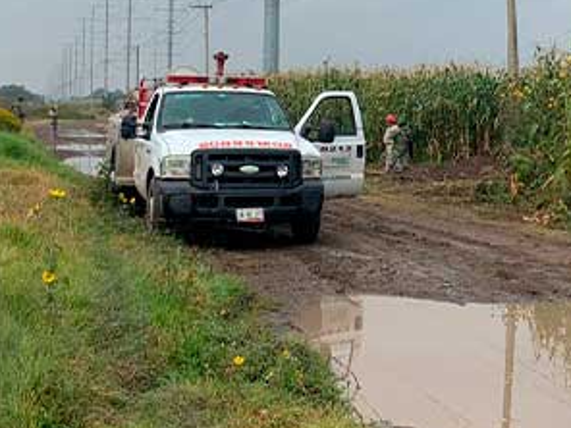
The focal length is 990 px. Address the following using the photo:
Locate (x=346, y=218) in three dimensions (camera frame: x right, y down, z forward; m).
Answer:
(0.93, 0.07, 15.13)

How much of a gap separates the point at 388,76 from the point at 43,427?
22947mm

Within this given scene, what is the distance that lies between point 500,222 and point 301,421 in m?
10.5

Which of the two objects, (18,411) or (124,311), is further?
(124,311)

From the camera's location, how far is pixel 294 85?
32472mm

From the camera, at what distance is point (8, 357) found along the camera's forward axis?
4846mm

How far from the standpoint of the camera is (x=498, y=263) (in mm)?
10748

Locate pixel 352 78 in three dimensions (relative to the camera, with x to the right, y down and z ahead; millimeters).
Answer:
(1915, -3910, 28321)

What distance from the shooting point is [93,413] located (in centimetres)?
453

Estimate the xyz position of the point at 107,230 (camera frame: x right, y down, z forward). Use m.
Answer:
(-2.10, 0.19, 11.84)

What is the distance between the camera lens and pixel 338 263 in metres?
10.7

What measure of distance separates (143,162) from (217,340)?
673cm

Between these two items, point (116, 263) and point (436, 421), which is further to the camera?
point (116, 263)

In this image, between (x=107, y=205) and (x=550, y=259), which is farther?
(x=107, y=205)

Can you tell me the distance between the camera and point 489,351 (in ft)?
23.0

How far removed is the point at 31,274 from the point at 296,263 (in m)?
4.12

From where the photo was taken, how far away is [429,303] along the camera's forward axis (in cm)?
865

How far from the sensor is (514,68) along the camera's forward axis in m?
22.7

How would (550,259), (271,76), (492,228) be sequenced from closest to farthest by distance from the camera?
(550,259)
(492,228)
(271,76)

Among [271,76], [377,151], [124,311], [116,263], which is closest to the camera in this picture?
[124,311]

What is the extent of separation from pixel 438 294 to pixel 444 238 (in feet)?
12.6

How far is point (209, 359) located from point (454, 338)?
2243 mm

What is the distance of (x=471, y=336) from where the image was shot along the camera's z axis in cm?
748
